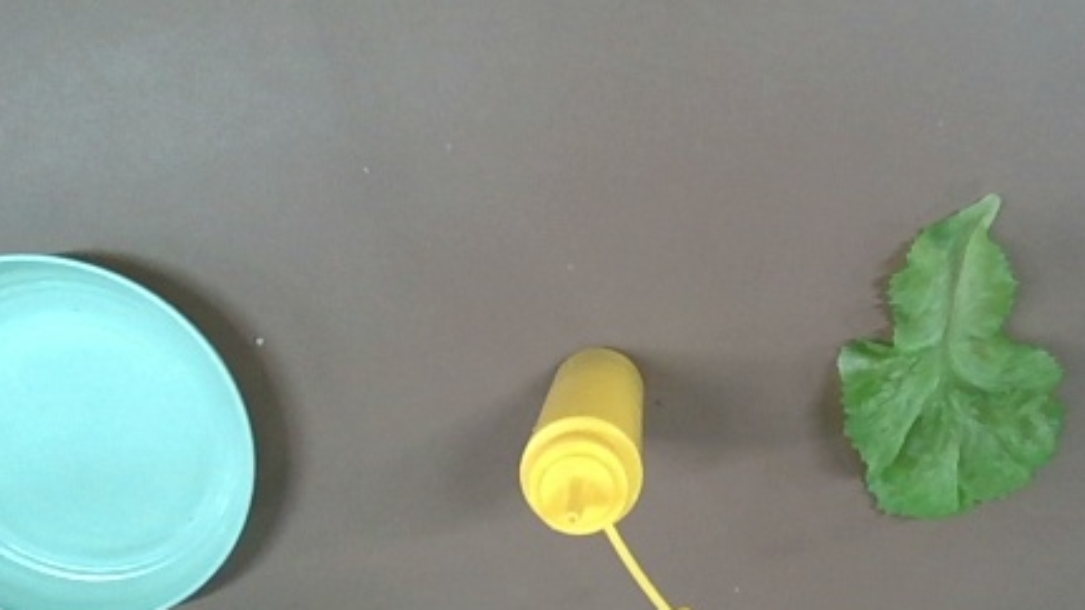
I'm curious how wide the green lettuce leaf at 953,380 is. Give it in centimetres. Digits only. 9.2
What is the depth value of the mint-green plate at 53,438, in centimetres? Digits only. 50.3
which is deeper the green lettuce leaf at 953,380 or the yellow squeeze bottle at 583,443 green lettuce leaf
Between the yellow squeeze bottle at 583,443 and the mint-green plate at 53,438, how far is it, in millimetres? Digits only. 322
